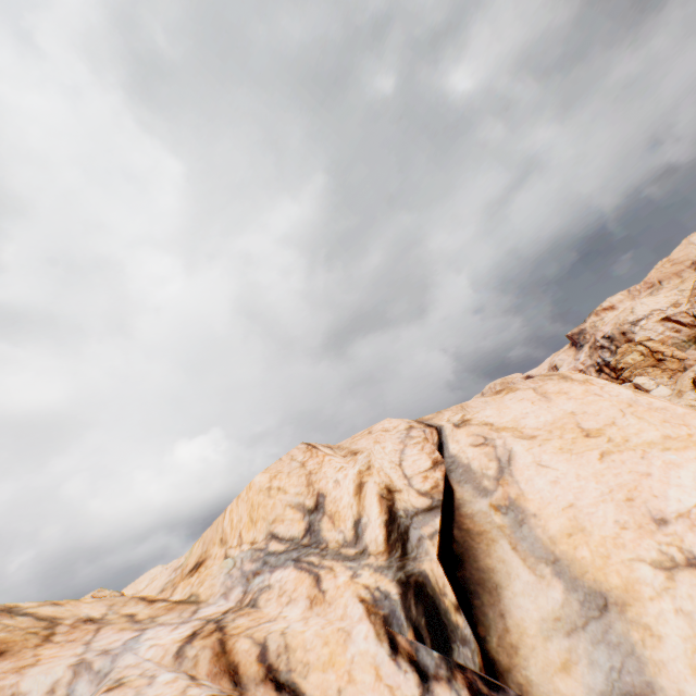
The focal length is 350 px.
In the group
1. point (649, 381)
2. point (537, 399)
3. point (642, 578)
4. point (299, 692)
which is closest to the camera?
point (299, 692)

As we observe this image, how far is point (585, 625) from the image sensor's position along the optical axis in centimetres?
595

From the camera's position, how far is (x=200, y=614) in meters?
5.30

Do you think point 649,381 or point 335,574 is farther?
point 649,381

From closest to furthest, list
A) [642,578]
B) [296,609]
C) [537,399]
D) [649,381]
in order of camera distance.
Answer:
[296,609] < [642,578] < [537,399] < [649,381]

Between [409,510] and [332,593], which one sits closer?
[332,593]

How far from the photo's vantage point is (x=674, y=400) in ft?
131

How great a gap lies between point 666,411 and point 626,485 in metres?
3.38

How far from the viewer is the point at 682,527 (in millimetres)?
6742

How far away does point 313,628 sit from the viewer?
15.8ft

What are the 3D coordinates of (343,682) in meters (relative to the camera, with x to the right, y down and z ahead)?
(-0.06, 4.06, 4.23)

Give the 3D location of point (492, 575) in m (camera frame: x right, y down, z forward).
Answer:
(2.83, 4.47, 6.82)

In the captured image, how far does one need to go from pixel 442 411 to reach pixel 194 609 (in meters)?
8.84

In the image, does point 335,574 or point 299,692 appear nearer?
point 299,692

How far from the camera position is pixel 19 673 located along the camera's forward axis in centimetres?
378

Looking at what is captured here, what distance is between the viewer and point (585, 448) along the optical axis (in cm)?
891

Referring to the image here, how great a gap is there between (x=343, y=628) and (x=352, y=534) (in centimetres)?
185

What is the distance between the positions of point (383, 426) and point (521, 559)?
171 inches

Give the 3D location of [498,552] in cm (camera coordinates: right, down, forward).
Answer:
(311, 423, 718)

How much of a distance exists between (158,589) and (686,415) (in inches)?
553

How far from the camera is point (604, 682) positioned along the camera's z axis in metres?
5.39

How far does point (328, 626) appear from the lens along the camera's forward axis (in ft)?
15.9

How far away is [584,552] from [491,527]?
1.71m
